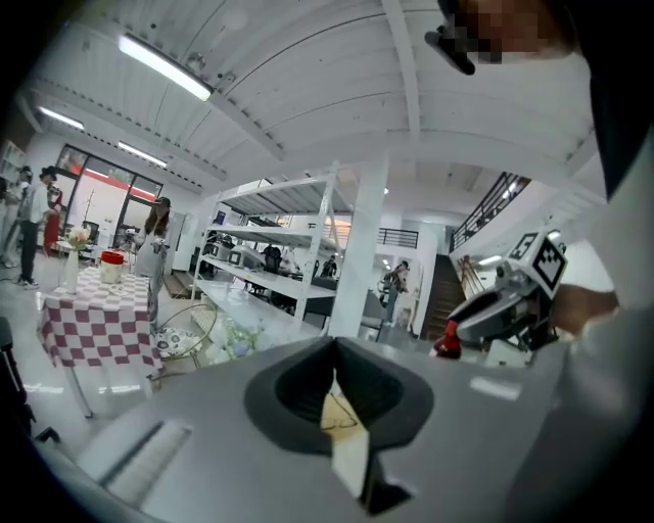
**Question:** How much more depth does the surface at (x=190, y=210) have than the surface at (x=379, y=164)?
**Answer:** The distance from the camera to the surface at (x=190, y=210) exceeds that to the surface at (x=379, y=164) by 2.09 meters.

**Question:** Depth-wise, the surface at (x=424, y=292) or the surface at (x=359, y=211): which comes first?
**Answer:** Of the surface at (x=424, y=292) and the surface at (x=359, y=211), the lower depth value goes to the surface at (x=359, y=211).

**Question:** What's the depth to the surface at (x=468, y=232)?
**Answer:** Seen from the camera, the surface at (x=468, y=232) lies at a depth of 4.03 meters.

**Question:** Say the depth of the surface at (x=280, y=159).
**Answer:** Seen from the camera, the surface at (x=280, y=159) lies at a depth of 2.08 meters.

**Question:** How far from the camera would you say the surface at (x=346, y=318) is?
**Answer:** The range from the camera to the surface at (x=346, y=318) is 1.25 meters.

